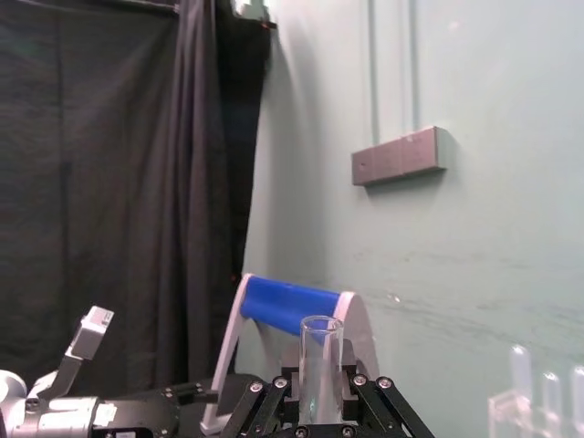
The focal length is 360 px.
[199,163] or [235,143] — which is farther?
[235,143]

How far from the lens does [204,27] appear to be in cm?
112.0

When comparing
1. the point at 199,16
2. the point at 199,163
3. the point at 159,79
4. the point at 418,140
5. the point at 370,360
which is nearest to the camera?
the point at 370,360

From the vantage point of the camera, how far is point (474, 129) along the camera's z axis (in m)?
0.708

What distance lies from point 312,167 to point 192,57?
0.523 m

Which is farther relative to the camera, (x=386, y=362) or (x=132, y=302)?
(x=132, y=302)

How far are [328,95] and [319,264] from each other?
525 millimetres

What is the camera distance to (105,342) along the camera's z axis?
1.172 meters

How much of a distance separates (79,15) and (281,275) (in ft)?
3.660

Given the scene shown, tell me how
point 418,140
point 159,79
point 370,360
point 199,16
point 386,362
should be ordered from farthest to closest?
point 159,79 → point 199,16 → point 386,362 → point 418,140 → point 370,360

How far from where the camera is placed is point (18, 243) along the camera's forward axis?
3.617 feet

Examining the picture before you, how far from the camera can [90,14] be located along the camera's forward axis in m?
1.199

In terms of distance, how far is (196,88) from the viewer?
1093mm

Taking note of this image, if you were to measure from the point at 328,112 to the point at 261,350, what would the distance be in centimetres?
89.4

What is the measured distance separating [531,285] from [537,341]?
3.73 inches

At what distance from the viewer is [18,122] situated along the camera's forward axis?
111.5cm

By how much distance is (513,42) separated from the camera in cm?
64.8

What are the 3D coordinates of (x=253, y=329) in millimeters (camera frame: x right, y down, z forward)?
(-165, 410, 1399)

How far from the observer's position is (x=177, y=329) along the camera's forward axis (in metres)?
1.082

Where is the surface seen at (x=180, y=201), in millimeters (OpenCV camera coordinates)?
(-360, -73, 1119)

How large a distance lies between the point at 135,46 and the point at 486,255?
1.277 m

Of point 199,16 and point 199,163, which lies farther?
point 199,16

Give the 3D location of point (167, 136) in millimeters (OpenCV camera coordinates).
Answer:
(-433, -299, 1210)
